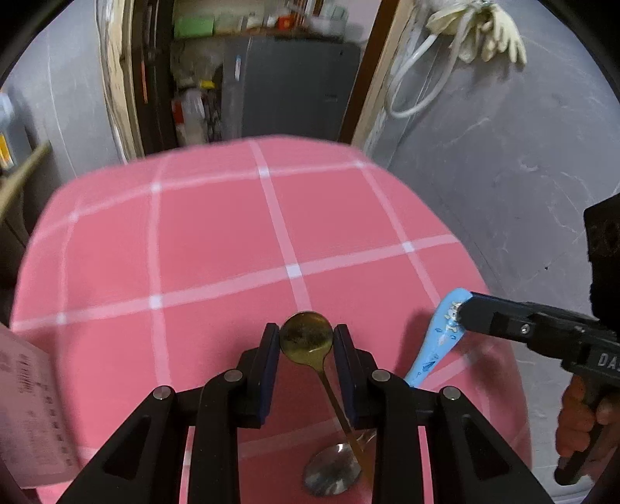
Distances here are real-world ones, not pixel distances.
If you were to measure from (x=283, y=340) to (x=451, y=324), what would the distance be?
9.2cm

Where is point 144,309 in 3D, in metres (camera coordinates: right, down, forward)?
(-0.114, 0.028, 0.139)

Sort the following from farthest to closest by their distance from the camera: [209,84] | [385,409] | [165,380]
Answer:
[209,84] > [165,380] > [385,409]

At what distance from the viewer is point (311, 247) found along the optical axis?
0.180 m

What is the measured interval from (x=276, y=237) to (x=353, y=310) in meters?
0.079

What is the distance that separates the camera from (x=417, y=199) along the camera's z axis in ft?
0.753

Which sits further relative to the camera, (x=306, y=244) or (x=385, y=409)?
(x=306, y=244)

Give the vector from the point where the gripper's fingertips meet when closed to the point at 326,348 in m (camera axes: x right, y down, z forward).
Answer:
(0.011, 0.004, -0.016)

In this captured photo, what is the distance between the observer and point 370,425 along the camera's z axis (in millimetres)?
66

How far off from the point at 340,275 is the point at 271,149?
0.164 meters

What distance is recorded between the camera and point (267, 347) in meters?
0.097

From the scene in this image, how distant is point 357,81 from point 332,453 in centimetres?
87.4

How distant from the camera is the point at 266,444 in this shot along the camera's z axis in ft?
0.373

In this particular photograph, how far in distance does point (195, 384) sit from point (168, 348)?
30 mm

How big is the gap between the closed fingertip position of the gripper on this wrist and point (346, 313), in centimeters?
4.0

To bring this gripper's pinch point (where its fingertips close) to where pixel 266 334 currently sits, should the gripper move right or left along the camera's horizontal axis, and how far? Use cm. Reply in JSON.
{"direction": "left", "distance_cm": 1.8}

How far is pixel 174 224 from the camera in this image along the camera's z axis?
0.168 metres

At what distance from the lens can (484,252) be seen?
0.506m

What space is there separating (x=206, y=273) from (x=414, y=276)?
15.8 cm

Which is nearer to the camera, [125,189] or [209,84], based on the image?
[125,189]

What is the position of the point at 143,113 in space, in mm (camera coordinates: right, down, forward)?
(-455, -437, 441)

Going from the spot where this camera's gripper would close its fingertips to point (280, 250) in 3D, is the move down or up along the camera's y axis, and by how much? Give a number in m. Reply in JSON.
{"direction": "up", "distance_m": 0.049}

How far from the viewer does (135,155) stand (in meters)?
0.457

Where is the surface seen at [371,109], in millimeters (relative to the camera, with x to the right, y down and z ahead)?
(202, -494, 592)

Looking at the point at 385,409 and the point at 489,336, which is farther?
the point at 489,336

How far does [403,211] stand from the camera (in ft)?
0.700

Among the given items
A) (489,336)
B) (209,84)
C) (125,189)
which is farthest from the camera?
(209,84)
